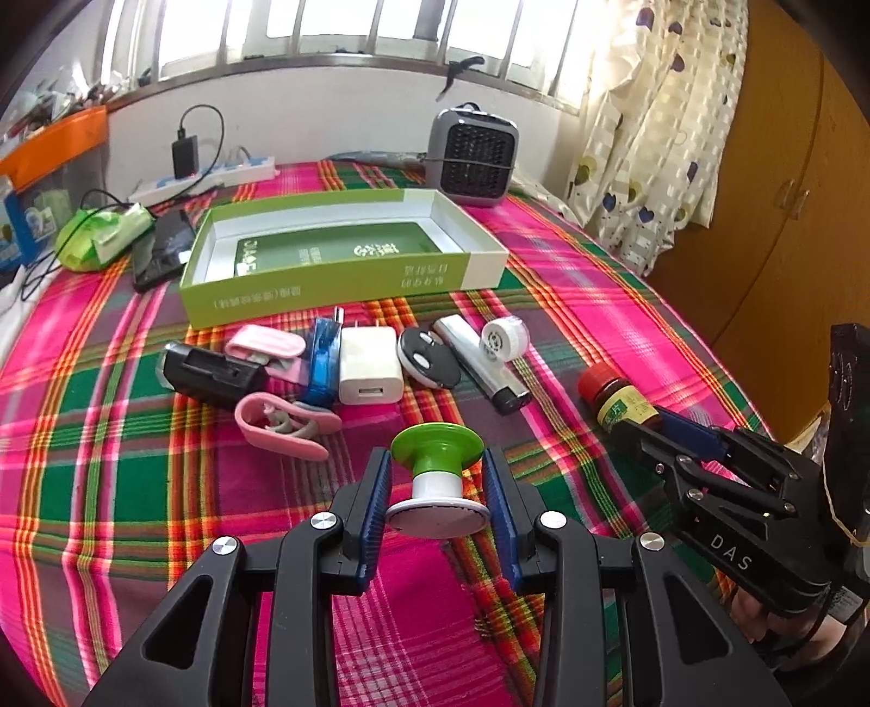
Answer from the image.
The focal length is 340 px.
[request] Does the open green box at x=347, y=289 appear to the left or to the right of the power strip at x=211, y=180 in the frame?
[reply] Right.
[request] Work out the camera-relative left/right, up/down and forward/back move that takes the power strip at x=211, y=180 to the spot where the green-topped white spool at x=436, y=478 is.
[reply] 337 millimetres right, 320 millimetres down, 261 millimetres back.
[request] As the image shows it, is the brown bottle at x=617, y=399 left or right of the black round remote at x=426, y=359?
[reply] Right.
[request] The black round remote at x=426, y=359 stays put; if you carried the black block at x=211, y=376 there, would you move it right or left across the image?
[reply] Right.
[request] Given that the brown bottle at x=617, y=399 won't move, must the grey heater at x=471, y=157 go left or right to reach it?
[reply] Right.
[request] how far and which way, in camera directions (left/right, up/down, forward/back), is the open green box at x=347, y=289 from the white lighter at x=479, y=363?
[reply] 85 millimetres left, 51 millimetres up, 20 millimetres forward.
[request] The grey heater at x=471, y=157 stays put; to reach it, must the white charger at x=368, y=370 move farther from the camera or closer to it?
[reply] Farther.
